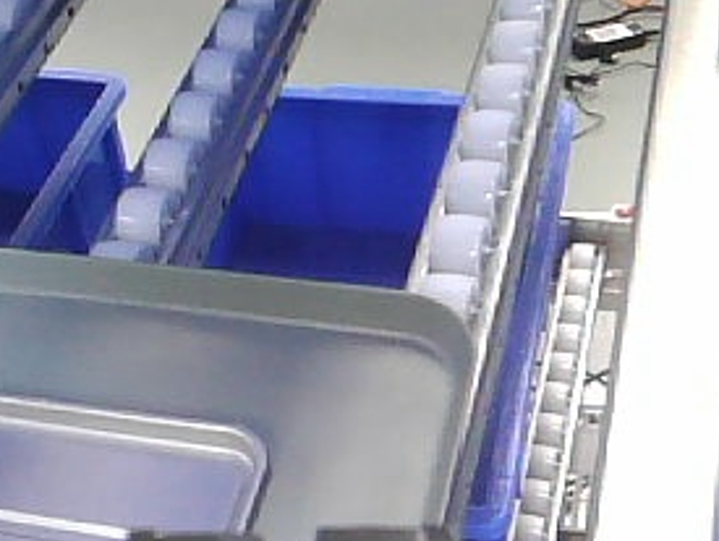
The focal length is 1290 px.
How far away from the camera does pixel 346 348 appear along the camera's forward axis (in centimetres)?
46.2

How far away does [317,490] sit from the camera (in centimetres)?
41.8

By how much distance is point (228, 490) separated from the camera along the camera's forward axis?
1.390 feet

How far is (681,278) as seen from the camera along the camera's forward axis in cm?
47.9

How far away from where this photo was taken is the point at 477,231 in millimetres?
564

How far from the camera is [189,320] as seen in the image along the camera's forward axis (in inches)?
19.00

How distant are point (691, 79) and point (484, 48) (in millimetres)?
143

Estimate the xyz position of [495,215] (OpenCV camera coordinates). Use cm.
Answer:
(6.0, -2.5, 57.6)

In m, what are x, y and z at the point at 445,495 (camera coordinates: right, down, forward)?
(0.026, 0.070, 0.403)

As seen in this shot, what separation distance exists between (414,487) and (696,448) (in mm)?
93

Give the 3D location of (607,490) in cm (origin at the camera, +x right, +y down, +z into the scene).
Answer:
(8.1, 7.2, 42.9)

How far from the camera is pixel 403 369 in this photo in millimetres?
448

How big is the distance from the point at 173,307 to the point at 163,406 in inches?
1.88

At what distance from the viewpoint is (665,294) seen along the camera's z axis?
0.47m

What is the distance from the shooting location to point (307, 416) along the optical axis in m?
0.44

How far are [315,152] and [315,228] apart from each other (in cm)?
11.7
